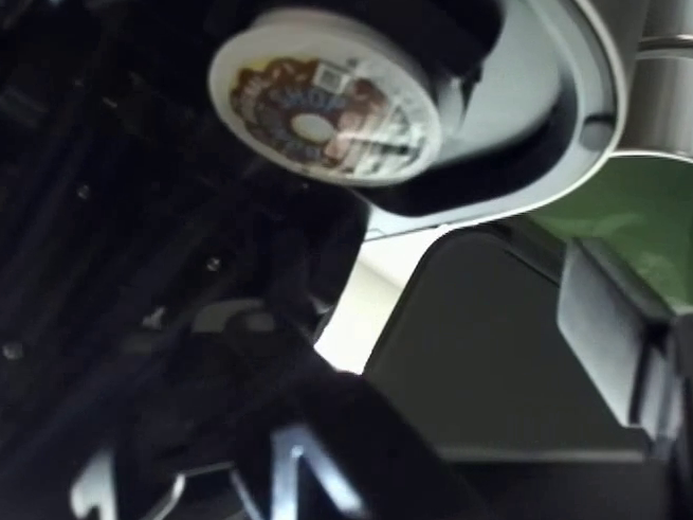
From the image, the width of the Donut Shop coffee pod is estimated at 0.049 meters.
The distance between the lens and the Donut Shop coffee pod is 0.156 meters.
